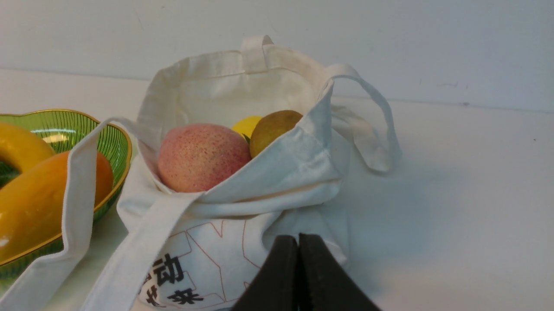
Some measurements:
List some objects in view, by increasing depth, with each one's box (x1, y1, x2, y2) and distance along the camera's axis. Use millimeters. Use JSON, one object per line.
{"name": "white canvas bag", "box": [0, 36, 401, 311], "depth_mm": 243}
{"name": "pink peach", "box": [158, 124, 251, 193], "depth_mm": 291}
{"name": "orange mango", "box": [0, 151, 114, 263], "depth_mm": 295}
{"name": "yellow lemon", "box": [249, 110, 303, 159], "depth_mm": 307}
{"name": "yellow lemon", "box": [232, 116, 262, 141], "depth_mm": 368}
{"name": "yellow banana", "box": [0, 122, 55, 173], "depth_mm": 376}
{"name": "green bowl", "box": [0, 110, 132, 288], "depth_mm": 438}

